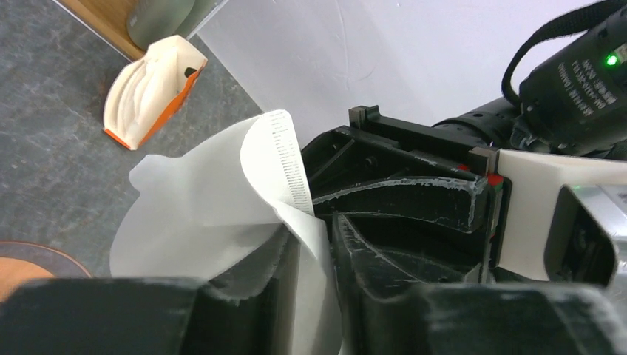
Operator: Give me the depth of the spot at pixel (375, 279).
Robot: 0.074 meters.
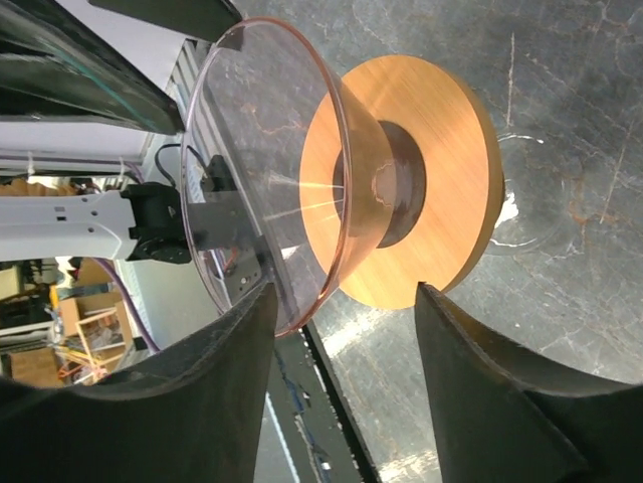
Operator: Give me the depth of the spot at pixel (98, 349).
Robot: 2.972 meters.
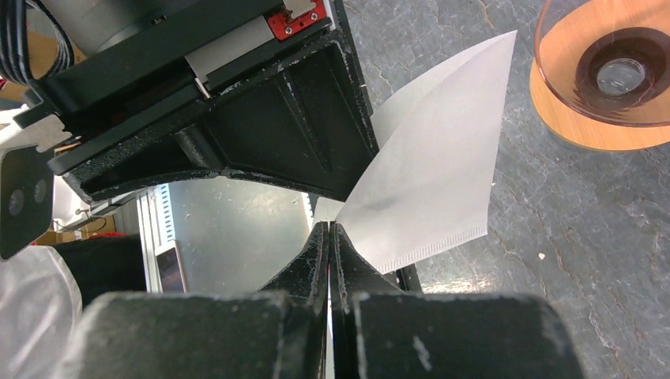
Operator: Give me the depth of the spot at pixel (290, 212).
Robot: 0.573 meters.
